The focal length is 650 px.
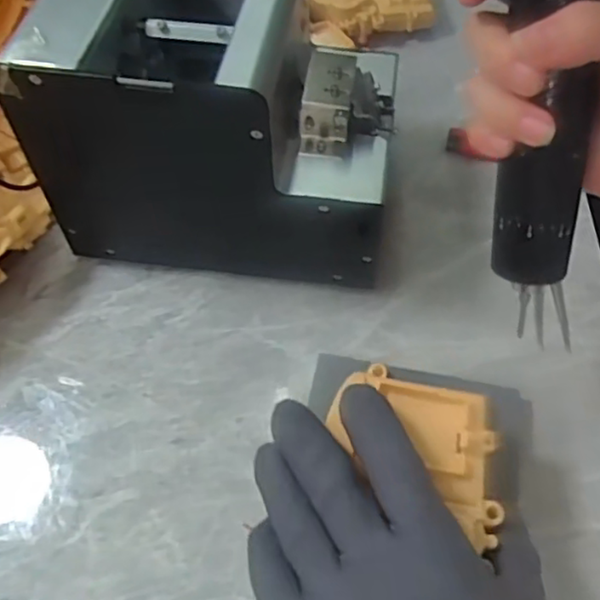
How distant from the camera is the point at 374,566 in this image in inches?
9.06

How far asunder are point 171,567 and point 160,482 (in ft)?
0.129

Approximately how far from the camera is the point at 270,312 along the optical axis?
383 mm

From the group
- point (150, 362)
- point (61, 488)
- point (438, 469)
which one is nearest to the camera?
point (438, 469)

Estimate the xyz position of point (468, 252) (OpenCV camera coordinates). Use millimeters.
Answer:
(105, -30, 401)

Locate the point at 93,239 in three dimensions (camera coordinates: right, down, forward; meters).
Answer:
(-0.120, -0.036, 0.384)

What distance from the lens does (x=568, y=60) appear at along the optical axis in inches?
8.61

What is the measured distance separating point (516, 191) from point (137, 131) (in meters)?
0.175

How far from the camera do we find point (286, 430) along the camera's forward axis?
270mm

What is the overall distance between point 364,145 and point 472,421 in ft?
0.508

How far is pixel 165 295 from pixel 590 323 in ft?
0.820

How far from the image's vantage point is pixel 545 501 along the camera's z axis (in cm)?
32.3

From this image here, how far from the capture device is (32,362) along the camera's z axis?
37.0 centimetres

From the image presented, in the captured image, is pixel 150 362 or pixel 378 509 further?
pixel 150 362

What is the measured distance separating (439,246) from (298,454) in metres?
0.194

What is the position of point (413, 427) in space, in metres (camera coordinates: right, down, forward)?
(0.049, 0.054, 0.282)

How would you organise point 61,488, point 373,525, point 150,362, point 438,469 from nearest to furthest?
1. point 373,525
2. point 438,469
3. point 61,488
4. point 150,362

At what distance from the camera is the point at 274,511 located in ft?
0.849

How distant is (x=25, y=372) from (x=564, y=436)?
28.9 cm

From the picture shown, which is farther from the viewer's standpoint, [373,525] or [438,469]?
[438,469]

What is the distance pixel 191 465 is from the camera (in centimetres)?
33.8

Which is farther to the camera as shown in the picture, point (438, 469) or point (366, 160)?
point (366, 160)

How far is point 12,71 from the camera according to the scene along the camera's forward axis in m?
0.283
